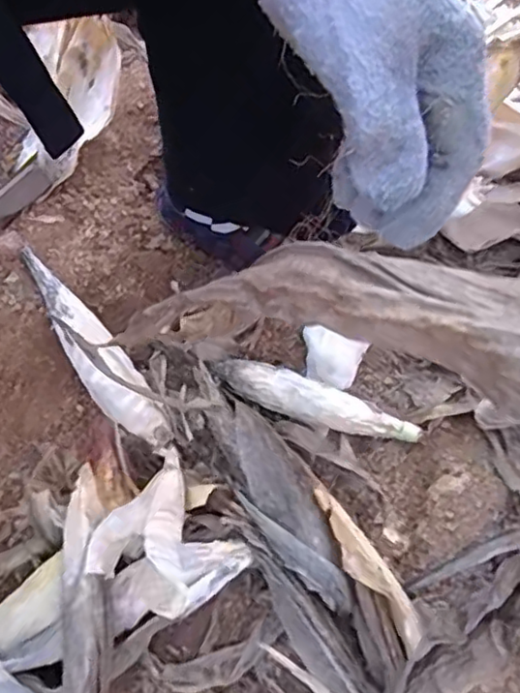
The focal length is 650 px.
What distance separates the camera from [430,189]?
264mm

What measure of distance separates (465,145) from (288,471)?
0.38 m

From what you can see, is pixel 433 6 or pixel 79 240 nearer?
pixel 433 6

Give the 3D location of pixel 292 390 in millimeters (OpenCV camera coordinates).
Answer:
(31, 38, 616)

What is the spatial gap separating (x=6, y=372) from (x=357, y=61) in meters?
0.52

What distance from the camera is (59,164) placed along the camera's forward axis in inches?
26.68

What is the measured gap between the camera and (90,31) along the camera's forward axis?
2.085 ft

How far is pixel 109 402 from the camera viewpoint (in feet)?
2.00

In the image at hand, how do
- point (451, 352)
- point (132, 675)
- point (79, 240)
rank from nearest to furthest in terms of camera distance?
1. point (451, 352)
2. point (132, 675)
3. point (79, 240)

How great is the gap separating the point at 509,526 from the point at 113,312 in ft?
1.38

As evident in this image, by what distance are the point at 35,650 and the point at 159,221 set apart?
1.351 ft

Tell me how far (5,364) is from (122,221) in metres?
0.19

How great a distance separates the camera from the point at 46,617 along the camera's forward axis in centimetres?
53.3

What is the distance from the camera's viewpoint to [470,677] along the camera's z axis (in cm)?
33.5

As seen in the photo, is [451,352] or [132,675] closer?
[451,352]

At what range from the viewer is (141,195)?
705 millimetres

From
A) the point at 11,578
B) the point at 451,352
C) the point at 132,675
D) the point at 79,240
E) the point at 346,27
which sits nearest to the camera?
the point at 451,352

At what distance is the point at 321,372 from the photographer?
0.65 m

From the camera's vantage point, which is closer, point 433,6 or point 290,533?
point 433,6

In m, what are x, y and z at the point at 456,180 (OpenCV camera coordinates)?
(0.081, -0.070, 0.261)

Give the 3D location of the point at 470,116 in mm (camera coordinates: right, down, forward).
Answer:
(84, -92, 249)

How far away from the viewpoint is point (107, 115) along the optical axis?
26.70 inches

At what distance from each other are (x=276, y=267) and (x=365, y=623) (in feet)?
1.43
